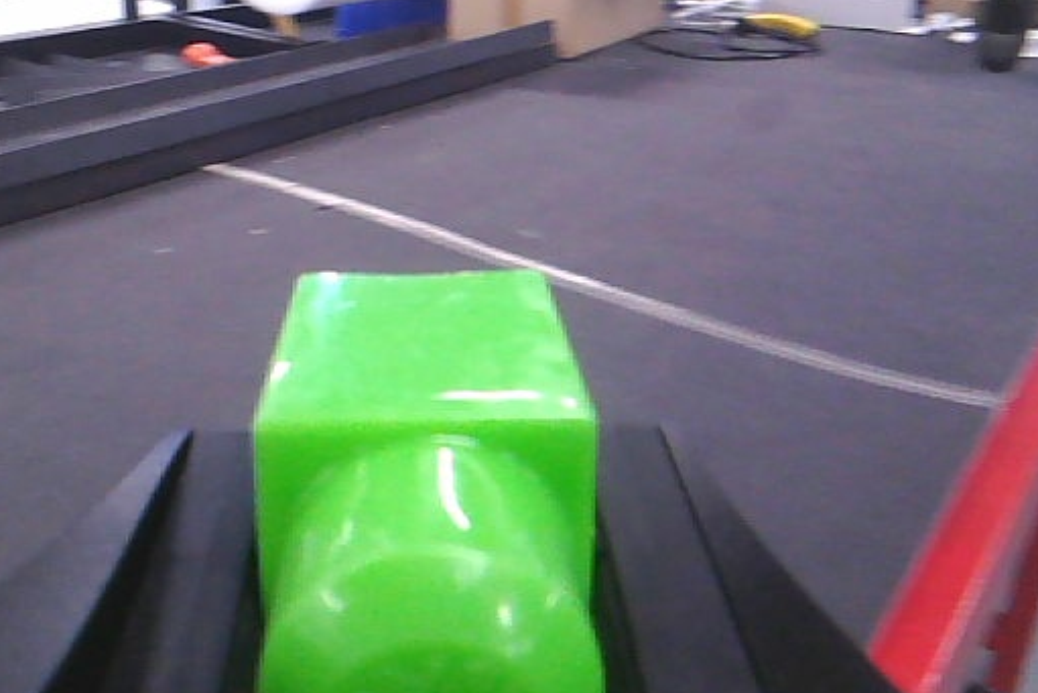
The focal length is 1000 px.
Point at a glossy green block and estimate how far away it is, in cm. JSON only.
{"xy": [427, 425], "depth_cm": 9.5}
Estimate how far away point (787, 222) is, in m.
1.063
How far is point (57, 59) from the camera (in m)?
1.702
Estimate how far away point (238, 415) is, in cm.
71.1
